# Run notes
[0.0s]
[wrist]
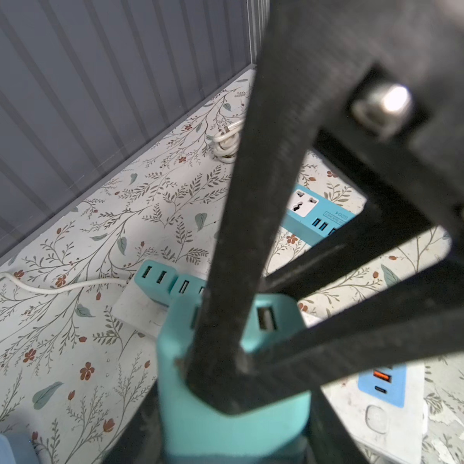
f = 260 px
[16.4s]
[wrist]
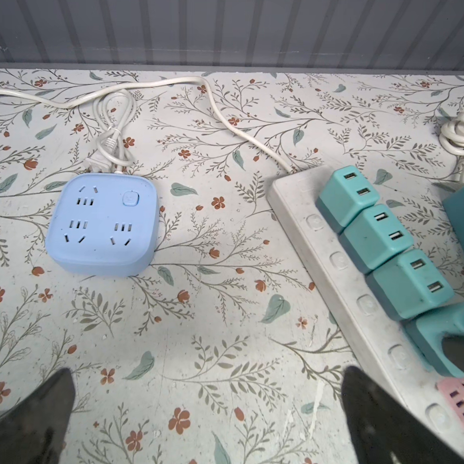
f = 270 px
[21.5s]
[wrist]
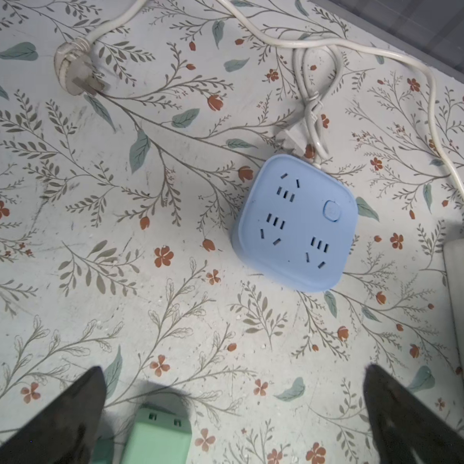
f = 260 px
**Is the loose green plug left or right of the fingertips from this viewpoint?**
Left

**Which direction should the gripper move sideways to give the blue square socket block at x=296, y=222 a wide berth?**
Left

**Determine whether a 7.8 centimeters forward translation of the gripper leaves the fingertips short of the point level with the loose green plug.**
No

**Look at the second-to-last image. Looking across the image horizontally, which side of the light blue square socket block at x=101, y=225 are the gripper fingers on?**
Right

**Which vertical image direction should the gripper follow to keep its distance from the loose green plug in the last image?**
Up

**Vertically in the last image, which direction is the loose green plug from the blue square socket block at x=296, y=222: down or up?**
Down

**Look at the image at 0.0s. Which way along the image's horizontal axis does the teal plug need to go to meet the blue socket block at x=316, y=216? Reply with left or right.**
Right

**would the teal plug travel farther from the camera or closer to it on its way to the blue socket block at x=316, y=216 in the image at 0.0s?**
Farther

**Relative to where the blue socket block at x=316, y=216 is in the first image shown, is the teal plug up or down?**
Down

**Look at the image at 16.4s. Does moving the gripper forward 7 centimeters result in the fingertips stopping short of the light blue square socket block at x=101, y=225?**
Yes

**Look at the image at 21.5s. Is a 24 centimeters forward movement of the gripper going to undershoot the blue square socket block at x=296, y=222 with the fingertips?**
No

